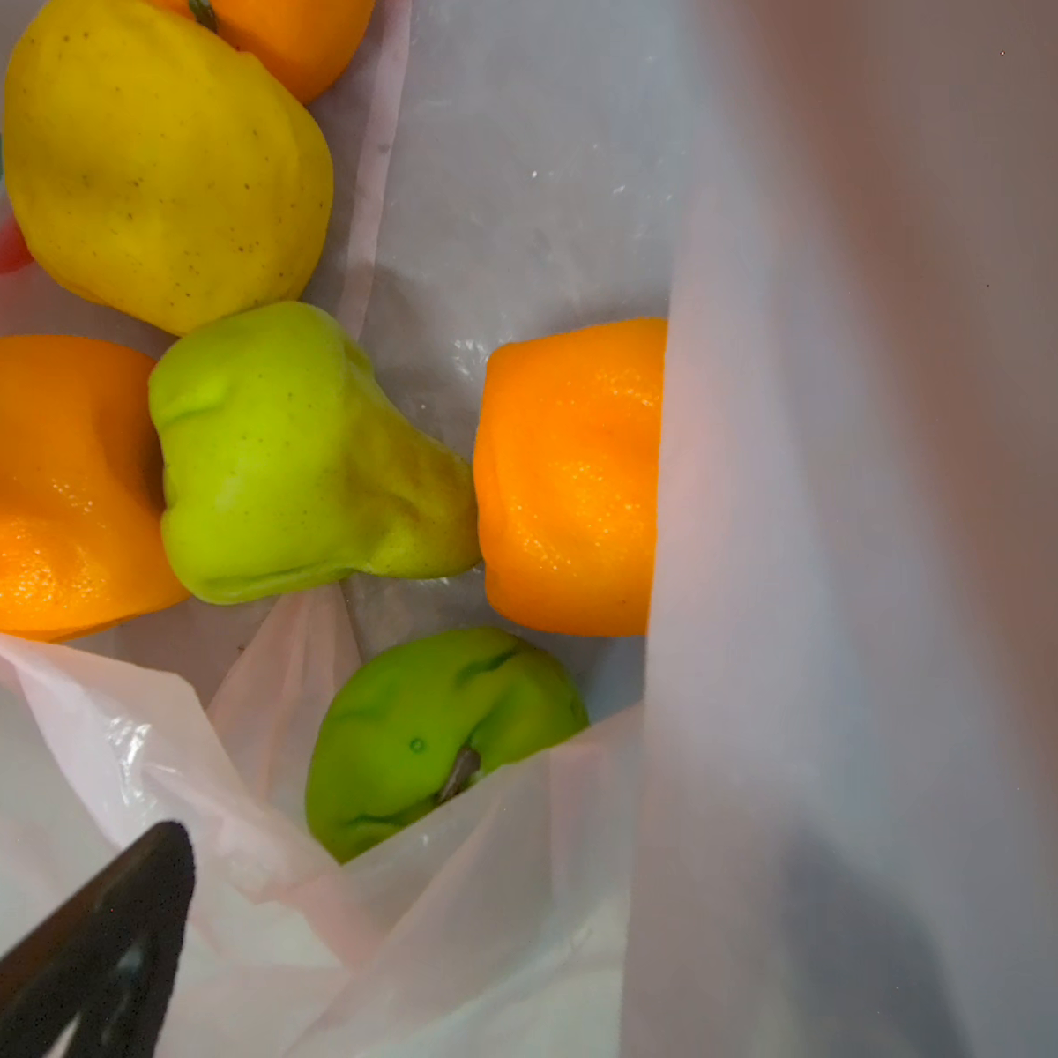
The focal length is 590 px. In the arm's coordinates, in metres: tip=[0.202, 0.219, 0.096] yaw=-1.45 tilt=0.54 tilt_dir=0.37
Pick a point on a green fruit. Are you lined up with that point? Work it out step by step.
Green fruit: pixel (465, 699)
Going straight down, the gripper lands at: (483, 808)
Gap right in the picture ≈ -0.005 m
Gap up in the picture ≈ 0.016 m
Picture right, in the arm's axes = (cos(yaw), sin(yaw)) = (cos(-1.45), sin(-1.45)) = (0.121, -0.993)
Picture up, in the arm's axes = (-sin(yaw), cos(yaw)) = (0.993, 0.121)
Move = gap right * picture right + gap up * picture up = -0.005 * (0.121, -0.993) + 0.016 * (0.993, 0.121) = (0.015, 0.007) m
Target = tip + move = (0.202, 0.219) + (0.015, 0.007) = (0.217, 0.226) m
Distance to move = sqrt(0.015^2 + 0.007^2) = 0.017 m
Lined up (within 0.02 m)? 0.017 < 0.02, so yes
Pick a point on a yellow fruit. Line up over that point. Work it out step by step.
Yellow fruit: pixel (165, 152)
Going straight down, the gripper lands at: (483, 808)
Gap right in the picture ≈ -0.069 m
Gap up in the picture ≈ 0.126 m
Picture right, in the arm's axes = (cos(yaw), sin(yaw)) = (cos(-1.45), sin(-1.45)) = (0.121, -0.993)
Picture up, in the arm's axes = (-sin(yaw), cos(yaw)) = (0.993, 0.121)
Move = gap right * picture right + gap up * picture up = -0.069 * (0.121, -0.993) + 0.126 * (0.993, 0.121) = (0.117, 0.084) m
Target = tip + move = (0.202, 0.219) + (0.117, 0.084) = (0.319, 0.303) m
Distance to move = sqrt(0.117^2 + 0.084^2) = 0.144 m
Lined up to begin with (within 0.02 m)? 0.144 >= 0.02, so no
